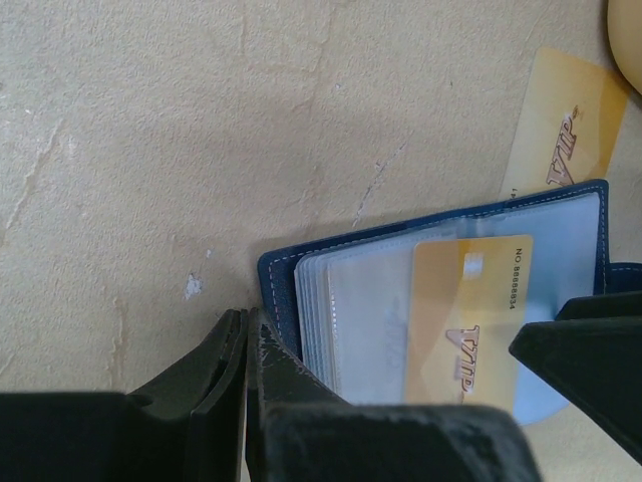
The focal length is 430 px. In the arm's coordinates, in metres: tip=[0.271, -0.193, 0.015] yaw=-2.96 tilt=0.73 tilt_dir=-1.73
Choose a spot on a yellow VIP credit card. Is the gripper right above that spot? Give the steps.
Yellow VIP credit card: pixel (575, 99)
Spot straight below the gripper: (244, 313)
Error right in the picture ≈ 0.139 m
Error up in the picture ≈ 0.080 m
Picture right, in the arm's axes = (cos(yaw), sin(yaw)) = (cos(-2.96), sin(-2.96)) = (-0.984, -0.181)
Picture up, in the arm's axes = (-sin(yaw), cos(yaw)) = (0.181, -0.984)
Move = error right × picture right + error up × picture up = 0.139 × (-0.984, -0.181) + 0.080 × (0.181, -0.984) = (-0.122, -0.104) m
Target = tip + move = (0.271, -0.193) + (-0.122, -0.104) = (0.149, -0.297) m
Distance to move = √((-0.122)² + (-0.104)²) = 0.160 m
Lined up (within 0.02 m)? 0.160 ≥ 0.02, so no
